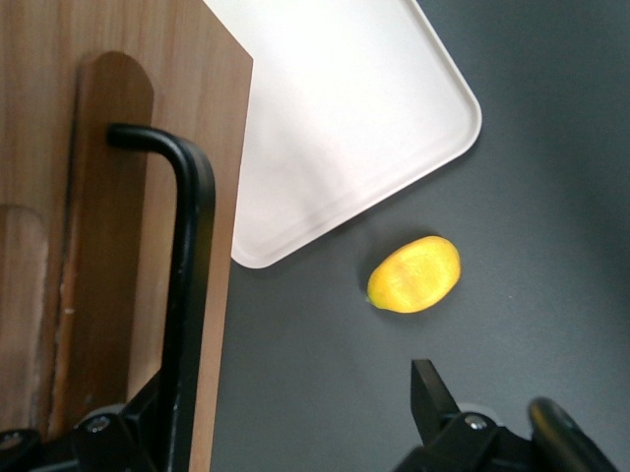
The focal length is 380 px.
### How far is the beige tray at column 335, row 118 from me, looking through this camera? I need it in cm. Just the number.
35.7

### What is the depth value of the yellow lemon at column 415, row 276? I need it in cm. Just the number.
31.1

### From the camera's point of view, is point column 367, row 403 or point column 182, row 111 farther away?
point column 367, row 403

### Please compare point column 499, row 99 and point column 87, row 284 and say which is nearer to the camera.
point column 87, row 284

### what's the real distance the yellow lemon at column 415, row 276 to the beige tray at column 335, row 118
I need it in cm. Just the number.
16.5

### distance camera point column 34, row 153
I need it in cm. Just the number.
9.9

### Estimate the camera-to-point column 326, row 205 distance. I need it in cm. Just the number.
36.3

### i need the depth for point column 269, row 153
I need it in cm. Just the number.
37.2

